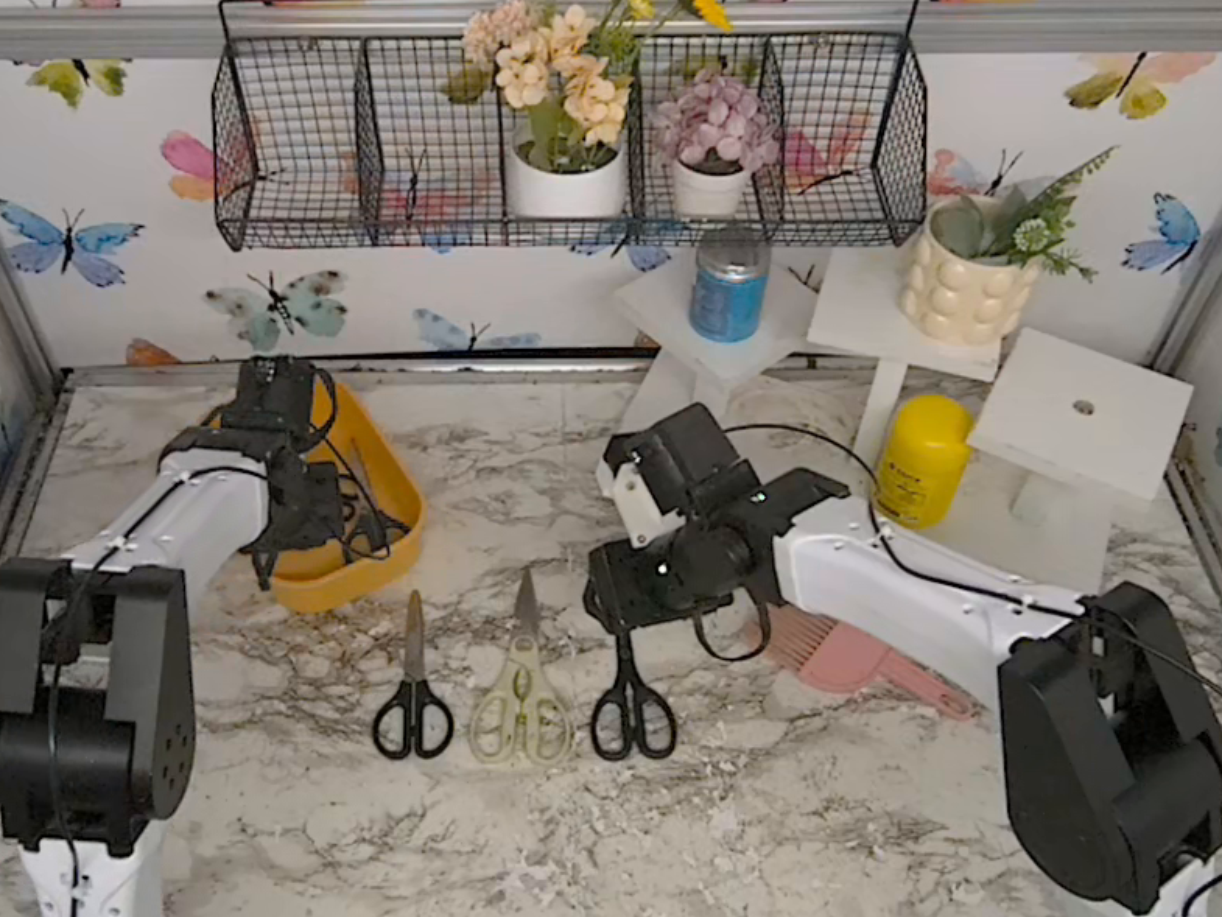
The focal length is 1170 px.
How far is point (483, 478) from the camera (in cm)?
115.1
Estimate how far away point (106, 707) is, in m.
0.566
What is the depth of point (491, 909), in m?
0.884
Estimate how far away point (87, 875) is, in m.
0.586
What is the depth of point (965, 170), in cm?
110.8
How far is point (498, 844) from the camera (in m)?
0.918
